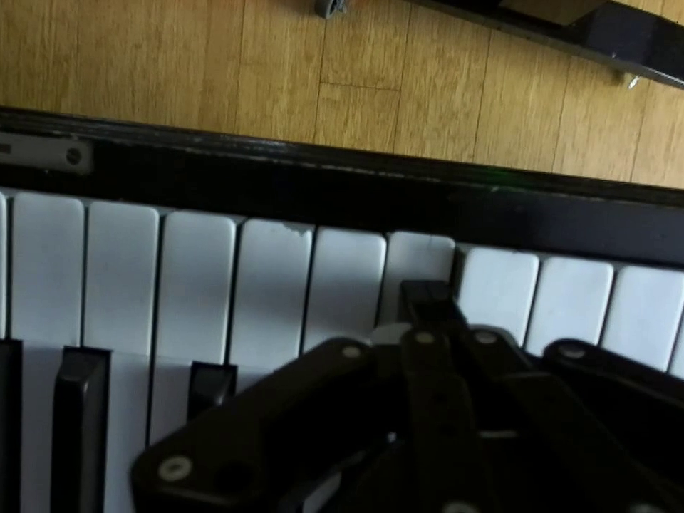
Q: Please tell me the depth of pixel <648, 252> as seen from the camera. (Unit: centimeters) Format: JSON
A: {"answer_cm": 17.4}
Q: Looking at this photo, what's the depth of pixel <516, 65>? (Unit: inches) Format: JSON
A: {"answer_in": 34.3}
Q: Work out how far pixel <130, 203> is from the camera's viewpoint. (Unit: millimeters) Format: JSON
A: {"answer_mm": 162}
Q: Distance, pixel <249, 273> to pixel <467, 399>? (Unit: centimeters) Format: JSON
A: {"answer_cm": 8.8}
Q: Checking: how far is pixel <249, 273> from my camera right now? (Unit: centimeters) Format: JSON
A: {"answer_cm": 16.4}
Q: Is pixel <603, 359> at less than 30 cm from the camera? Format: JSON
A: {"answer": true}
